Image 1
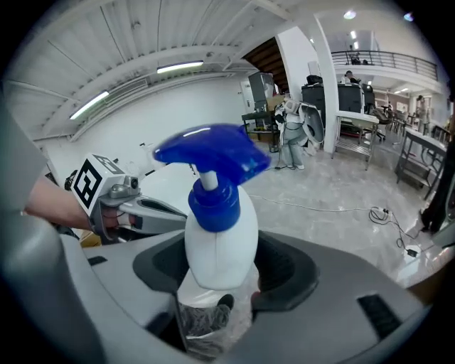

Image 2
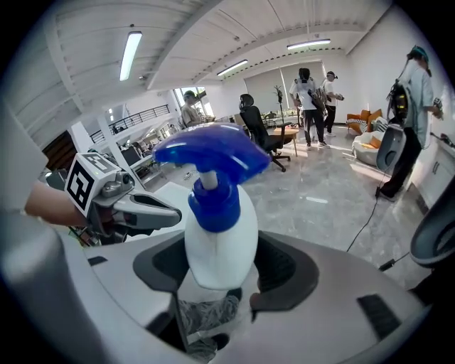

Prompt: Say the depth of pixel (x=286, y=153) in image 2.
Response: Its depth is about 6.5 feet.

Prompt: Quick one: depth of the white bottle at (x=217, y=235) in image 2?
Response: Maybe 0.2 feet.

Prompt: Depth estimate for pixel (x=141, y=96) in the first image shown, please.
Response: 7.6 feet, roughly.

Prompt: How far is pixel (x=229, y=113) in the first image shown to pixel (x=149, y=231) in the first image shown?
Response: Around 16.2 feet, point to point.

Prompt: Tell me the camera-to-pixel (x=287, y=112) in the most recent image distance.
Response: Pixel (x=287, y=112) in the most recent image sits about 12.5 feet away.

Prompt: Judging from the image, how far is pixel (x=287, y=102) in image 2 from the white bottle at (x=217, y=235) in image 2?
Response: Straight line: 18.0 feet.

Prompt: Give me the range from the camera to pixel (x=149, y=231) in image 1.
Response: Its depth is about 0.4 feet.

